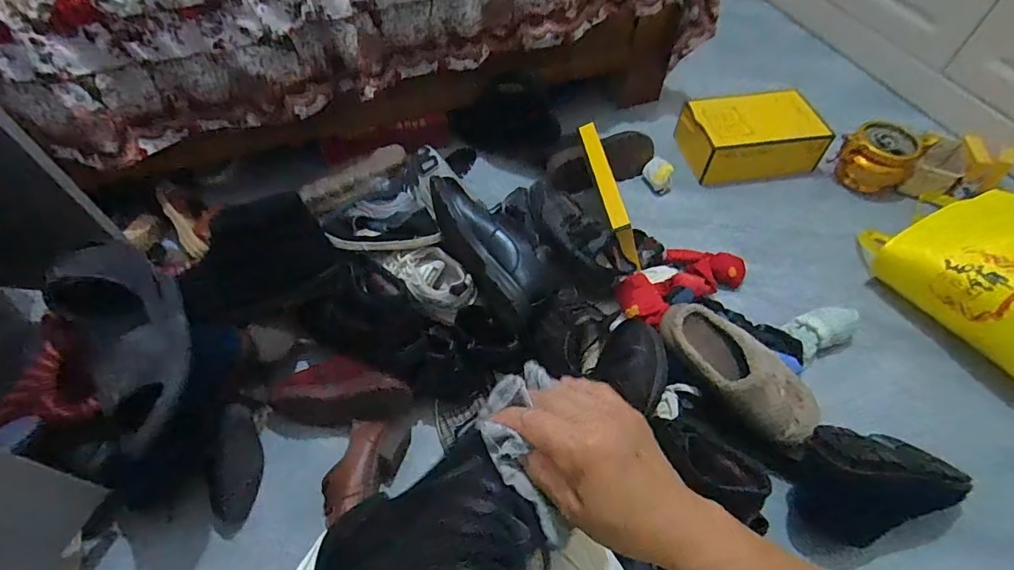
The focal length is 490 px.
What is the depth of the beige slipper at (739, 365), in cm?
76.0
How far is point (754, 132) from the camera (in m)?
1.10
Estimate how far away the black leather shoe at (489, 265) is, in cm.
80.6
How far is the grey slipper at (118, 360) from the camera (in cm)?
62.1
